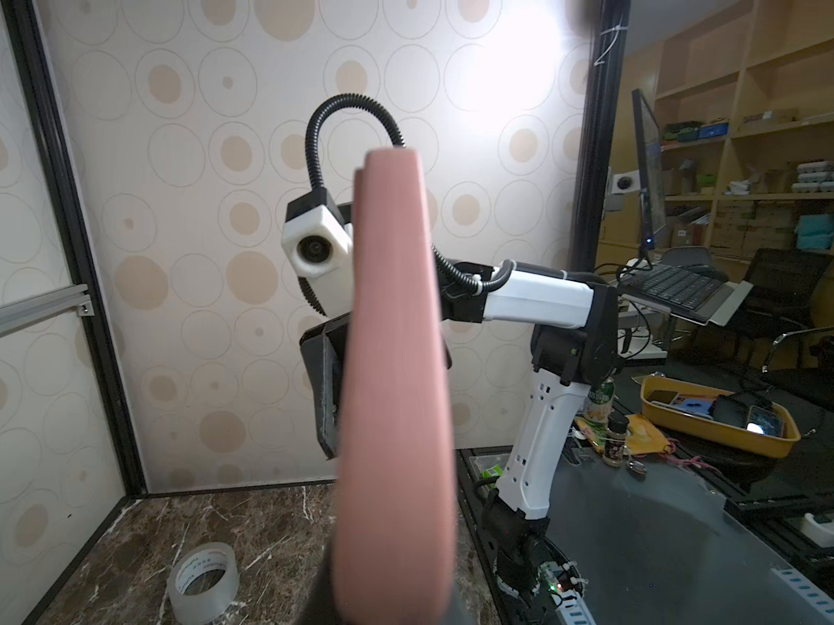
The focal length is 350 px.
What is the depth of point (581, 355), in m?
0.46
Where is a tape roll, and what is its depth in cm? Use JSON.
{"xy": [219, 561], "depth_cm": 59.0}
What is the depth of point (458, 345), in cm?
80.2
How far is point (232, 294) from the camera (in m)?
0.73
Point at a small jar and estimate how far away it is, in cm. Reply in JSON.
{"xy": [615, 439], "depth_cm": 79.0}
